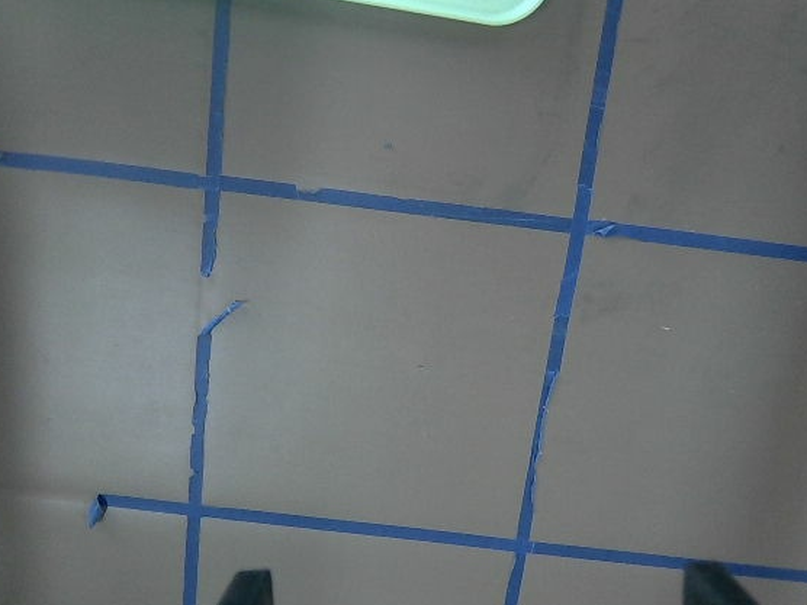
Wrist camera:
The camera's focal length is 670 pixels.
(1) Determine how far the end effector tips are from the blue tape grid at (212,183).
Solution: Distance is 13.9 in.
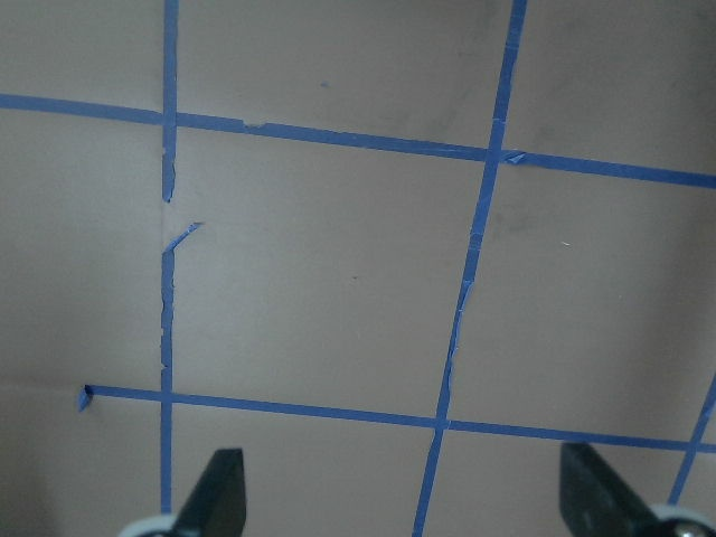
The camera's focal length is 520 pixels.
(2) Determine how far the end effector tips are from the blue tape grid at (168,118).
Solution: Distance is 12.5 in.
